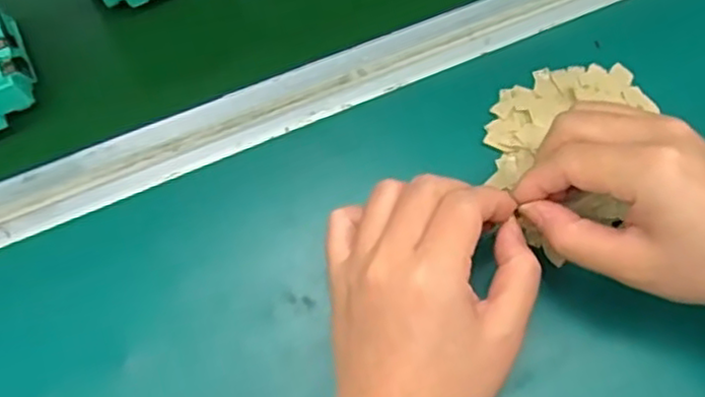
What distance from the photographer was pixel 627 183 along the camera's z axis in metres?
0.287

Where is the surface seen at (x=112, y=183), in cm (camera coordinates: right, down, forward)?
(-12.8, -1.0, 39.8)

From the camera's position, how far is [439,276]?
0.288 meters

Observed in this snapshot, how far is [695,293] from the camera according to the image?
29.3cm

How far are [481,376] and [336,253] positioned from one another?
88mm

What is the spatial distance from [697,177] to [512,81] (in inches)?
6.16

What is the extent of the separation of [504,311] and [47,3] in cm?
34.3

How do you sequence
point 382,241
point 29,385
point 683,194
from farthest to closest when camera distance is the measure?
point 29,385, point 382,241, point 683,194

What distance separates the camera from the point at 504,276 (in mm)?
315

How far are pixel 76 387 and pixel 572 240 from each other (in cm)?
25.0

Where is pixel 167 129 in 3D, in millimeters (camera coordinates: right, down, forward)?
(-102, -40, 406)

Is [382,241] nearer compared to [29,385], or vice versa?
[382,241]

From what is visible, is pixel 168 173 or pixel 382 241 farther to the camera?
pixel 168 173

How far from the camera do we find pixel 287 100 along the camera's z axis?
406mm

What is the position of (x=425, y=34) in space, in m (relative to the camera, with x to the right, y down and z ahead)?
(0.046, -0.102, 0.424)

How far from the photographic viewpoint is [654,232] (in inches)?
11.32

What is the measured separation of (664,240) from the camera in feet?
0.941

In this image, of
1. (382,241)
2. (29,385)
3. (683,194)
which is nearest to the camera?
(683,194)

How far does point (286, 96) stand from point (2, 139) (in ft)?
0.519

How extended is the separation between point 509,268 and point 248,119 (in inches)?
6.87

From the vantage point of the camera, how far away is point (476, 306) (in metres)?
0.303

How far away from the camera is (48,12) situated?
1.473ft
